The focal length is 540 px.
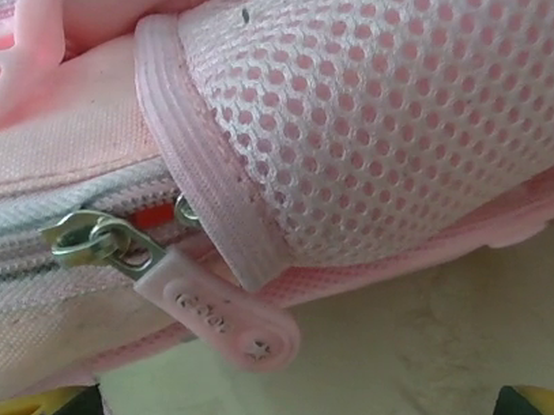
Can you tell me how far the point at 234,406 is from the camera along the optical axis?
1.067 ft

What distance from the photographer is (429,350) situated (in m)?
0.247

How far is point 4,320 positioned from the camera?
0.377 feet

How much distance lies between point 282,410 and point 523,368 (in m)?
0.136

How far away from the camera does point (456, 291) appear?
0.253m

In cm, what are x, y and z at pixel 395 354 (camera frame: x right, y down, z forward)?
(5.8, 7.2, 26.0)

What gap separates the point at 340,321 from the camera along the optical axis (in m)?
0.299

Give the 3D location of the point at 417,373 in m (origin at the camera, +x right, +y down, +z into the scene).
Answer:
(0.065, 0.077, 0.245)

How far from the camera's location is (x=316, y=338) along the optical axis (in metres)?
0.306

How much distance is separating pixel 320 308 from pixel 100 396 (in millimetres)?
230

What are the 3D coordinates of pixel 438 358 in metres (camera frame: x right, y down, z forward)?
(0.074, 0.069, 0.241)

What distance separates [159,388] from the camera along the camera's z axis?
395 mm

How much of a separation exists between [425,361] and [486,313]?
0.036 meters

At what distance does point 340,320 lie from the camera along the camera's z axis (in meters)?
0.299

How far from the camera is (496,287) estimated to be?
0.239 metres
